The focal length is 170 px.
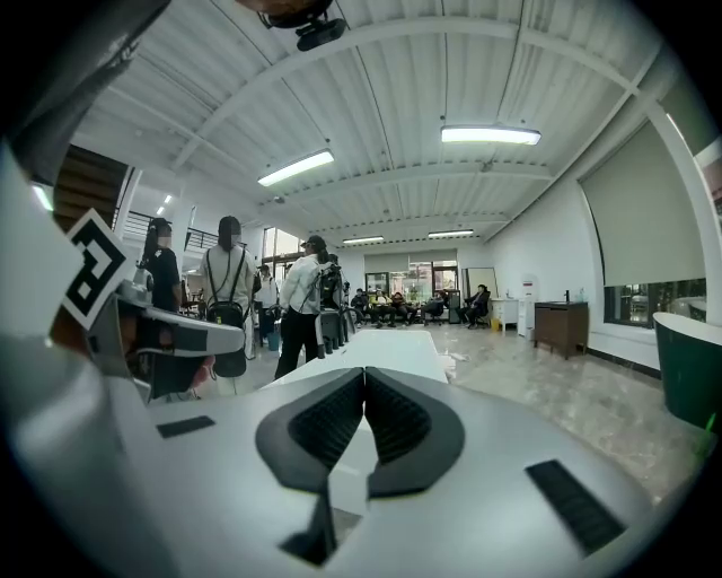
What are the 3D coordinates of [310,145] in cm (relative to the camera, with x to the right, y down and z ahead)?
(-68.7, -191.6, 189.0)

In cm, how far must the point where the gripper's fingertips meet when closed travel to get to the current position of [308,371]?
86.5

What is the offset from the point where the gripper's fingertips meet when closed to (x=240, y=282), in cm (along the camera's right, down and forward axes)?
(-94.0, -7.2, 107.2)

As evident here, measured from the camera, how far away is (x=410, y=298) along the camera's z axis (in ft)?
16.086

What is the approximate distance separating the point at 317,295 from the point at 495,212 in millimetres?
4727

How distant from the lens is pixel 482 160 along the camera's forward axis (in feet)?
6.345

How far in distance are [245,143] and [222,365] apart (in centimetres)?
264.9

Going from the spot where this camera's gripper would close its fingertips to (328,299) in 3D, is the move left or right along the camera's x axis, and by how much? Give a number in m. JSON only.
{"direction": "left", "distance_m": 0.290}

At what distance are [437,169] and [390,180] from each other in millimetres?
744

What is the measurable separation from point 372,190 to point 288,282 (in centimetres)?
260.2

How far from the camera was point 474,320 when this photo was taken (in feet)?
13.699

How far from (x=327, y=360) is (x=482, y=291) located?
15.799ft

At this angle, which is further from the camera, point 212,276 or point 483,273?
point 483,273

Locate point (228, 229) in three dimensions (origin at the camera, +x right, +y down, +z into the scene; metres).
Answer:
(-1.044, -0.437, 1.106)

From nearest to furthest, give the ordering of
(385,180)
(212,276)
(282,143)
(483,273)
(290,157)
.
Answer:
(212,276) → (282,143) → (290,157) → (385,180) → (483,273)

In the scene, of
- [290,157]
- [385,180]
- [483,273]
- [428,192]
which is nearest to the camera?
[290,157]

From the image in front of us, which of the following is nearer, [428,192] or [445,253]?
[428,192]

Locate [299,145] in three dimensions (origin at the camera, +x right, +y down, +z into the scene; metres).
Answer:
(-0.842, -1.917, 1.865)

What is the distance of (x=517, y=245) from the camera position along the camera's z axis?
10.521 ft

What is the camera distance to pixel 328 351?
3.656 feet

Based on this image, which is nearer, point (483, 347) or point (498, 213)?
point (483, 347)

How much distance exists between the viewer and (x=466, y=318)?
442.8 cm

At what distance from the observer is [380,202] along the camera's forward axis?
139.42 inches

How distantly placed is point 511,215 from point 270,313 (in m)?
5.937

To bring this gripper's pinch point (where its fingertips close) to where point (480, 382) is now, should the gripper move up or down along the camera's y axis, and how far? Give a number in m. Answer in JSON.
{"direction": "down", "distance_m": 1.030}

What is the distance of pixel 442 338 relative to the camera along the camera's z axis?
3.483m

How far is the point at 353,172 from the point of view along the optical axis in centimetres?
254.8
